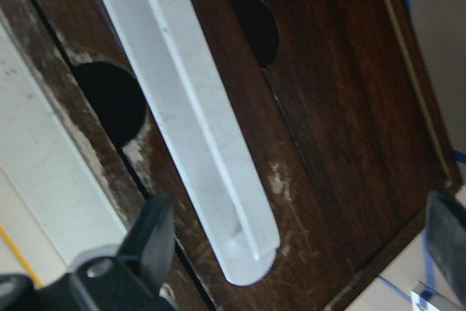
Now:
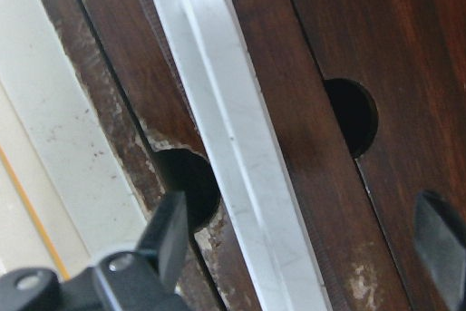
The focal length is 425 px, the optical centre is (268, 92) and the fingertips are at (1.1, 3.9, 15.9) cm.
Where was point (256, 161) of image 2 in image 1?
[189, 50]
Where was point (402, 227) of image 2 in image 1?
[305, 128]
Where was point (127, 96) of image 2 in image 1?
[40, 6]
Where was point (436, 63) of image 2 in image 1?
out of view
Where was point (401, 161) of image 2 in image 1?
[299, 70]
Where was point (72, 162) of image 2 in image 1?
out of view
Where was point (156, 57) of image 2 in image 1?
out of view
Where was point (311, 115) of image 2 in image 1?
[222, 29]
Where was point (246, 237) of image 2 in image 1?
[175, 142]
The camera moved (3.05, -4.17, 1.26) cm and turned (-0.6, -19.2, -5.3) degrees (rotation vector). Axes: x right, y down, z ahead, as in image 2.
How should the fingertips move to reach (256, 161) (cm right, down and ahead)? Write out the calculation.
Match in image 1: (189, 50)
Lens distortion: small
Without the rotation = (189, 50) rotated by (0.6, 19.2, 5.3) degrees = (337, 45)
Parallax in y = 45 - 161 = -116 px
Pixels from centre = 45 - 92 = -47 px
Depth = (focal length * move down - pixels from centre * move ahead) / parallax = (425 * (-4.17) - (-47) * 1.26) / (-116) = (-1772.25 - (-59.22)) / (-116) = -1713.03 / (-116) = 14.8 cm
Right of the camera = (x - centre x) * depth / focal length = (256 - 268) * 14.8 / 425 = -0.4 cm
Down from the camera = (y - centre y) * depth / focal length = (161 - 92) * 14.8 / 425 = 2.4 cm
Offset = (right, down, depth) - fingertips = (-0.4, 2.4, 14.8) - (1.1, 3.9, 15.9) = (-1.5, -1.5, -1.1) cm
Between the fingers? maybe
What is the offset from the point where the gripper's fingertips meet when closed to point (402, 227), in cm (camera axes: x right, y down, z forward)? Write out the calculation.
Match in image 1: (305, 128)
Lens distortion: small
Without the rotation = (305, 128) rotated by (0.6, 19.2, 5.3) degrees = (455, 137)
Parallax in y = 137 - 227 = -90 px
Pixels from centre = 137 - 92 = 45 px
Depth = (focal length * move down - pixels from centre * move ahead) / parallax = (425 * (-4.17) - 45 * 1.26) / (-90) = (-1772.25 - 56.7) / (-90) = -1828.95 / (-90) = 20.3 cm
Right of the camera = (x - centre x) * depth / focal length = (402 - 268) * 20.3 / 425 = 6.4 cm
Down from the camera = (y - centre y) * depth / focal length = (227 - 92) * 20.3 / 425 = 6.4 cm
Offset = (right, down, depth) - fingertips = (6.4, 6.4, 20.3) - (1.1, 3.9, 15.9) = (5.3, 2.5, 4.4) cm
Between the fingers? no
